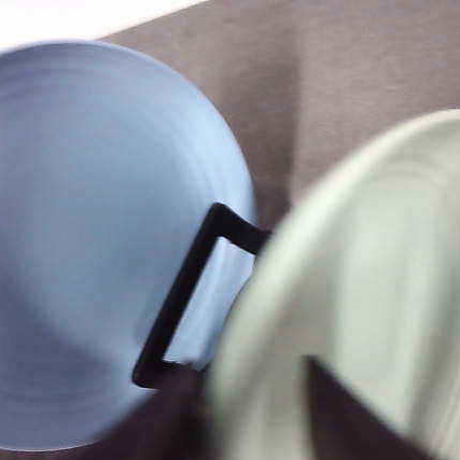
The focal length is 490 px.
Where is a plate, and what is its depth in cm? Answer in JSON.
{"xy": [64, 167], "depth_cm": 23.9}
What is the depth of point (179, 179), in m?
0.272
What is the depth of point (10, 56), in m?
0.198
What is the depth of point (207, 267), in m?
0.286
